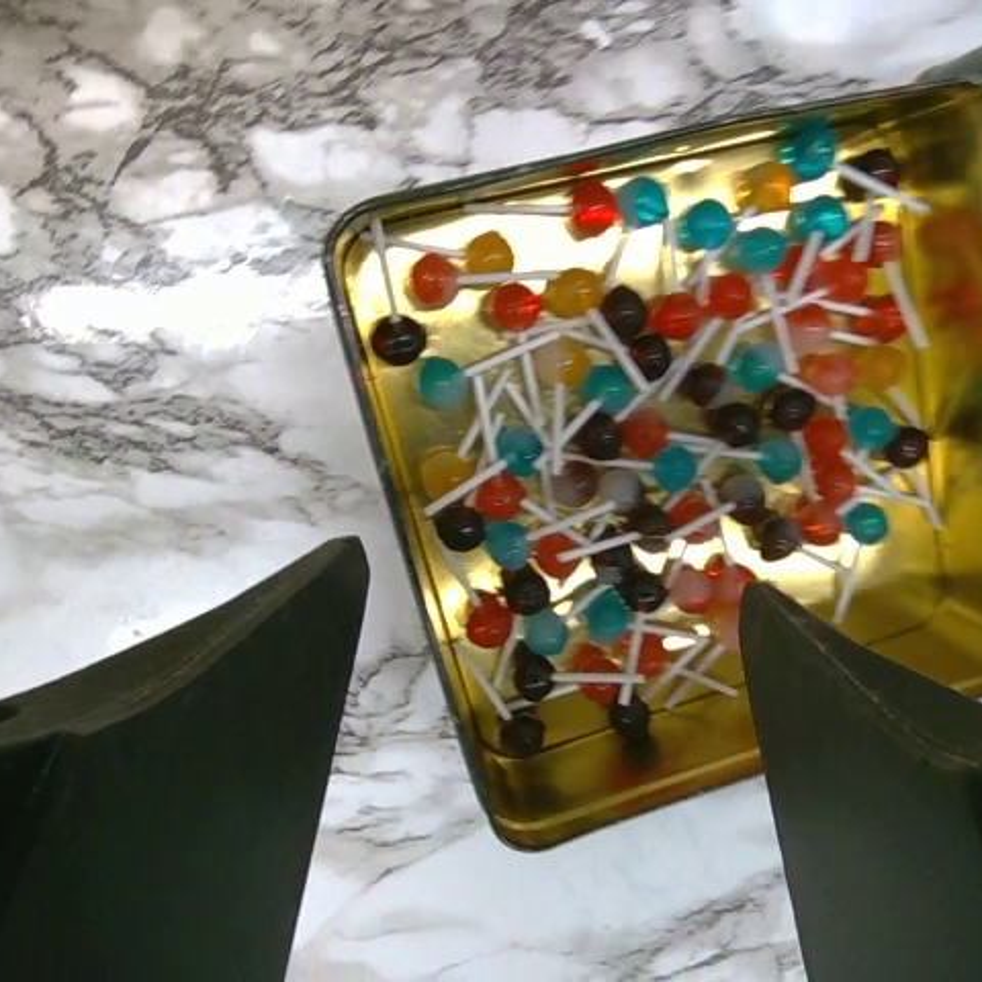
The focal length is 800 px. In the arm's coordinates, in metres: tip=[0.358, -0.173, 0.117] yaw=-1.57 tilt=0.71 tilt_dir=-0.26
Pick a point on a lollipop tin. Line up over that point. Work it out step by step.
Lollipop tin: pixel (684, 367)
Going straight down, the gripper lands at: (494, 513)
Error right in the picture ≈ 0.057 m
Error up in the picture ≈ 0.041 m
Picture right, in the arm's axes = (cos(yaw), sin(yaw)) = (cos(-1.57), sin(-1.57)) = (0.001, -1.000)
Picture up, in the arm's axes = (-sin(yaw), cos(yaw)) = (1.000, 0.001)
Move = error right · picture right + error up · picture up = 0.057 · (0.001, -1.000) + 0.041 · (1.000, 0.001) = (0.041, -0.057) m
Goal = tip + move = (0.358, -0.173) + (0.041, -0.057) = (0.399, -0.230) m
Distance to move = √(0.041² + (-0.057)²) = 0.070 m
Lined up before moving (within 0.02 m)? 0.070 ≥ 0.02, so no
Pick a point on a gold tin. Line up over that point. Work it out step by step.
Gold tin: pixel (952, 602)
Going straight down, the gripper lands at: (494, 513)
Error right in the picture ≈ 0.155 m
Error up in the picture ≈ -0.039 m
Picture right, in the arm's axes = (cos(yaw), sin(yaw)) = (cos(-1.57), sin(-1.57)) = (0.001, -1.000)
Picture up, in the arm's axes = (-sin(yaw), cos(yaw)) = (1.000, 0.001)
Move = error right · picture right + error up · picture up = 0.155 · (0.001, -1.000) + (-0.039) · (1.000, 0.001) = (-0.039, -0.155) m
Goal = tip + move = (0.358, -0.173) + (-0.039, -0.155) = (0.319, -0.328) m
Distance to move = √((-0.039)² + (-0.155)²) = 0.160 m
Lined up before moving (within 0.02 m)? 0.160 ≥ 0.02, so no
